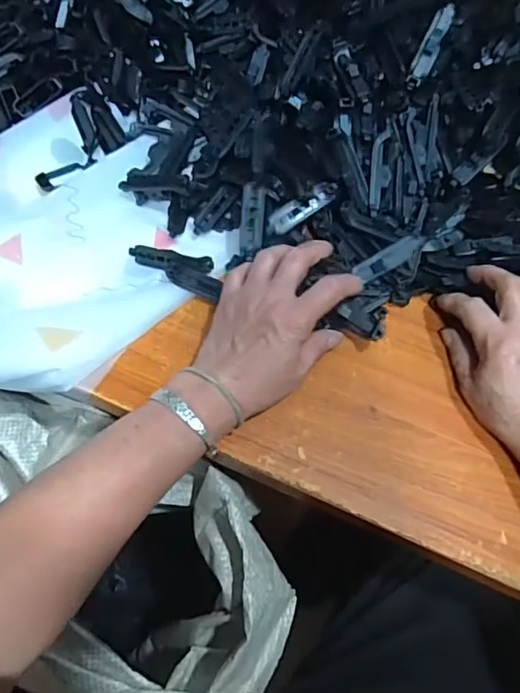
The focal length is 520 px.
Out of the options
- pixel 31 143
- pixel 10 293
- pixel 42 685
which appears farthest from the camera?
pixel 31 143

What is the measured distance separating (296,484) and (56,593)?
0.585 ft

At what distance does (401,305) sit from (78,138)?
357 millimetres

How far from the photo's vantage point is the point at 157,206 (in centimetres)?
50.1

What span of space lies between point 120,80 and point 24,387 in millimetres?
334

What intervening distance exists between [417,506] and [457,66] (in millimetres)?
388

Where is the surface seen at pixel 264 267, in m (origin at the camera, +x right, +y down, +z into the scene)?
(0.004, -0.062, 0.402)

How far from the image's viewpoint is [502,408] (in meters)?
0.385

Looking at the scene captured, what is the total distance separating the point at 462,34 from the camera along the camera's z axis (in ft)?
1.498

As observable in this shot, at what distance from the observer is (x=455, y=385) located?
43.6 cm

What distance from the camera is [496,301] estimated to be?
1.361 ft

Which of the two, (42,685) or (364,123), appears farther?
(364,123)

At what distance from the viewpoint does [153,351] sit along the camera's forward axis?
0.437 meters

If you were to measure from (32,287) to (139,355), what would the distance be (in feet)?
0.362

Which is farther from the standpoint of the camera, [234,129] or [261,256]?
[234,129]

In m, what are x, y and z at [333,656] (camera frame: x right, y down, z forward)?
(0.063, 0.267, 0.448)

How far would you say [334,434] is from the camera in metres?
0.410

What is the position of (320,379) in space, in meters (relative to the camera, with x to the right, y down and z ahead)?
(0.051, 0.027, 0.430)

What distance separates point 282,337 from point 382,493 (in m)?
0.141

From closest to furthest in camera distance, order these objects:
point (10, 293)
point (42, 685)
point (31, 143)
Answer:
point (42, 685) → point (10, 293) → point (31, 143)

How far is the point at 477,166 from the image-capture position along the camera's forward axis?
48.2 centimetres

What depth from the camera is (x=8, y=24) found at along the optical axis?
19.71 inches

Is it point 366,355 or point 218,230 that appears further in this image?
point 218,230
